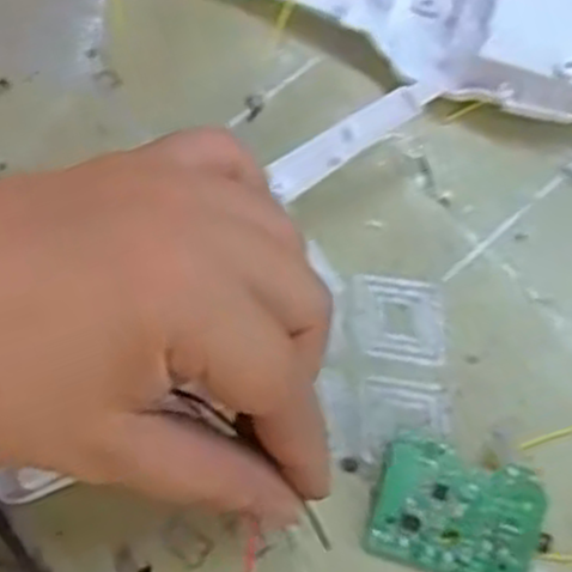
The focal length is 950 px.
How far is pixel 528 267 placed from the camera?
29.1 cm

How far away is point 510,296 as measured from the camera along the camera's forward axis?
28.7 centimetres

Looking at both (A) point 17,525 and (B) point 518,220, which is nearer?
(A) point 17,525

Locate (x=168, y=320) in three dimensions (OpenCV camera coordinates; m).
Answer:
(-0.024, 0.007, 0.194)

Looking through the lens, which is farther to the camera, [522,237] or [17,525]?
[522,237]

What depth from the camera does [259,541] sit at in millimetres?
264

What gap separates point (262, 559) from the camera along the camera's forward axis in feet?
0.86

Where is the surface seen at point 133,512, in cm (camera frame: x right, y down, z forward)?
(-4.2, 6.2, 26.6)

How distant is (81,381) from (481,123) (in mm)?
168

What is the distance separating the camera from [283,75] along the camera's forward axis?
30.8cm

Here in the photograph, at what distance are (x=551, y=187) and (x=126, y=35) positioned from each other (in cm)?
14.8

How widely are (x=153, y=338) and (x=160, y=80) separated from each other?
13.9cm

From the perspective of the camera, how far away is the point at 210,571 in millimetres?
263

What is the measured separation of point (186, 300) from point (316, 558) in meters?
0.10

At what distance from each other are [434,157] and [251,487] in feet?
0.42

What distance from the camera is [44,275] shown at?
7.73 inches

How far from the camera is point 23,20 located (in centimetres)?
31.4

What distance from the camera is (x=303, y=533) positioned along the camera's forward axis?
0.27 meters

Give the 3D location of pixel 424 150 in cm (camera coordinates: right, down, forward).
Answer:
(4.4, -4.4, 30.1)

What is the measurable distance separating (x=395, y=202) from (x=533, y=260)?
0.04 metres
